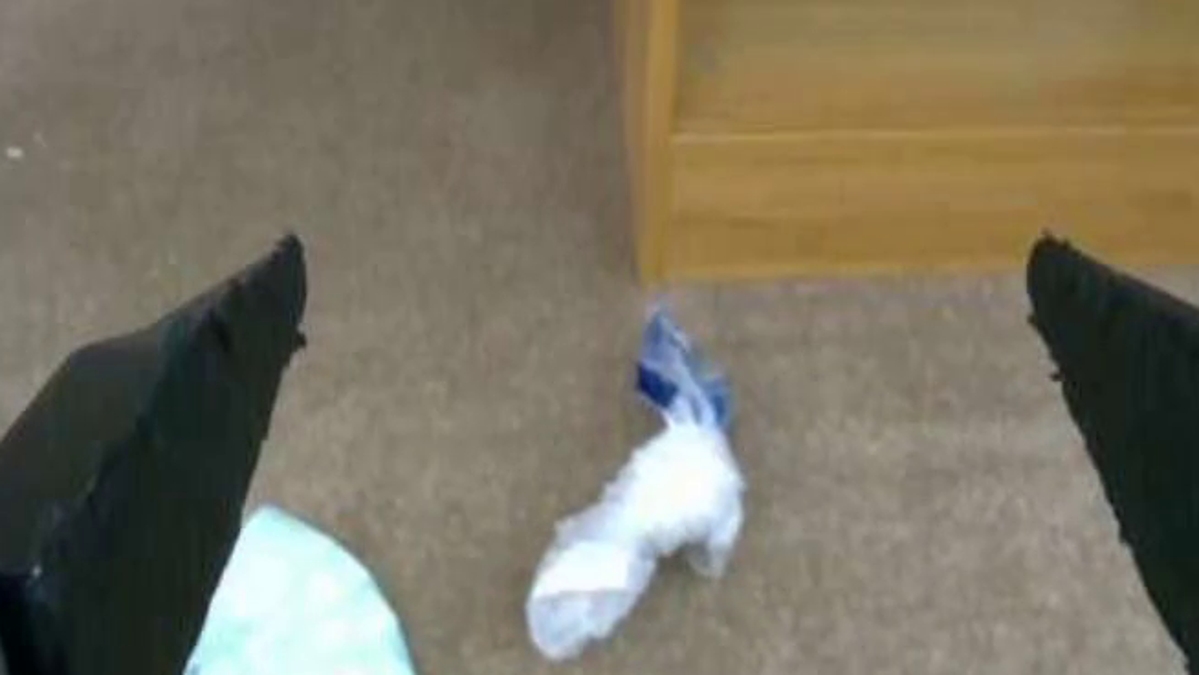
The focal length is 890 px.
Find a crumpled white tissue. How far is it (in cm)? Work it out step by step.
Location: (646, 518)
Edges: (605, 485), (736, 543)
Size in the image = √((736 - 605)² + (543 - 485)²) = 143 px
Real size ≈ 7.2 cm
Distance from the camera = focal length × real size / size in the image = 890 × 7.2 / 143 = 44.8 cm
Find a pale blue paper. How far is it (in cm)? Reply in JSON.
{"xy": [305, 653], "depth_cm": 42.6}
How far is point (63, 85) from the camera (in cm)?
74.3
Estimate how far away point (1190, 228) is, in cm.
58.9
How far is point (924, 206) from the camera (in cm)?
57.4
